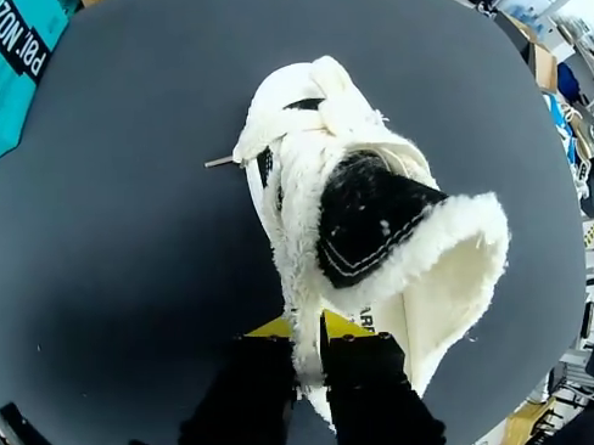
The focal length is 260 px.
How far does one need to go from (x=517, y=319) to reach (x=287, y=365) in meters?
0.29

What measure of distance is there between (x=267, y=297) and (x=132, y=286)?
10.1cm

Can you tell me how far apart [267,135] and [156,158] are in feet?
0.34

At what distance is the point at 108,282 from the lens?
0.15 metres

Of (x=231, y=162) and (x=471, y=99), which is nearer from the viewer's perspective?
(x=231, y=162)

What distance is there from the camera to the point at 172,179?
0.558ft

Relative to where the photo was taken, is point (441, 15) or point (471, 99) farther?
point (441, 15)

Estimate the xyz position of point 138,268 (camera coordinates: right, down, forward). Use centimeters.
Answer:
(-11.4, 3.3, 15.8)

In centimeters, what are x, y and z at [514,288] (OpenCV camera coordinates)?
(23.3, 7.4, 19.7)

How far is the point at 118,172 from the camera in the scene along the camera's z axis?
16.5 cm

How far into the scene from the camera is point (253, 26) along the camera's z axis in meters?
0.20

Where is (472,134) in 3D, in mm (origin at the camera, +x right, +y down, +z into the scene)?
(186, -94, 216)

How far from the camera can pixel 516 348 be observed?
18.9 centimetres

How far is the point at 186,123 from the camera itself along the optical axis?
0.18 metres

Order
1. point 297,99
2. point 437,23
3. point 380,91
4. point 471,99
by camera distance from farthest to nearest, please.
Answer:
point 437,23, point 471,99, point 380,91, point 297,99

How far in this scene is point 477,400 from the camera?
17.5cm

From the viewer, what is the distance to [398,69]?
8.41 inches

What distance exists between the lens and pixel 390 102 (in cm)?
20.4

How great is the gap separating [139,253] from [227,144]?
0.10 meters

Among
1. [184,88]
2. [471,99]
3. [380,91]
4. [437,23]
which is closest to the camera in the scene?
[184,88]

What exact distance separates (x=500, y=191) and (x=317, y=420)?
283 mm

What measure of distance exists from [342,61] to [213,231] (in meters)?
0.19

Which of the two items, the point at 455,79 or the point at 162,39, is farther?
the point at 455,79
